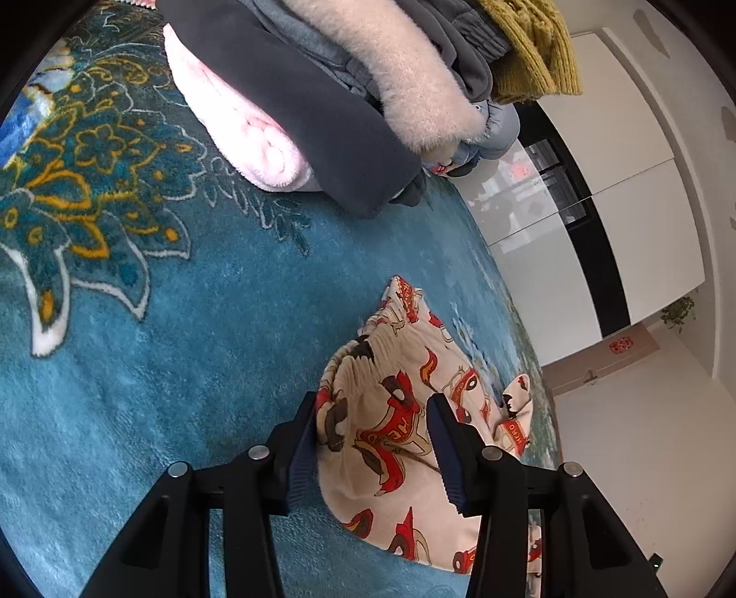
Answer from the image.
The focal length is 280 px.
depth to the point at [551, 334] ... 177.6 centimeters
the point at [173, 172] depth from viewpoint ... 11.2 centimeters
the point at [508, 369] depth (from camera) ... 65.0 centimeters
